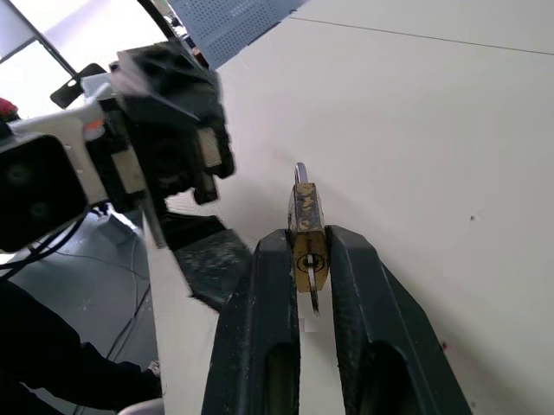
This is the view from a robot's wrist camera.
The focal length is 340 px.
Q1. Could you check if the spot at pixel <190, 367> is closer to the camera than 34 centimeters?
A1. Yes.

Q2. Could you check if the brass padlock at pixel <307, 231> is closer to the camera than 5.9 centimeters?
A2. No.

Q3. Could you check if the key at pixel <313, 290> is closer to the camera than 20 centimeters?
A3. Yes.

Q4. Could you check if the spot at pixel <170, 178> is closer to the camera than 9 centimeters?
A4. No.

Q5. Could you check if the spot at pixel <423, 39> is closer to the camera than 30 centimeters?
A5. No.

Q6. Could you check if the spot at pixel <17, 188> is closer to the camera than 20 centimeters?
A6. Yes.

